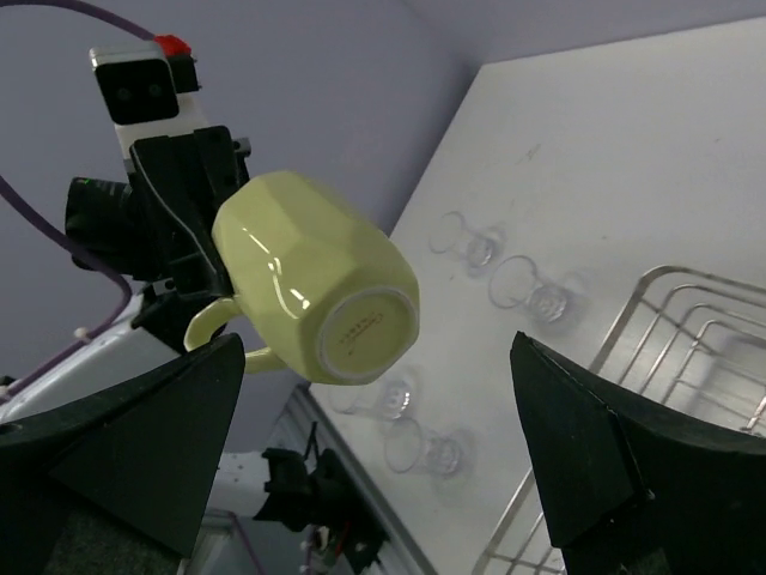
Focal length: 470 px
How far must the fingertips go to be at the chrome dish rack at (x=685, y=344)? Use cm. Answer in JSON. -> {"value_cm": 39.0}
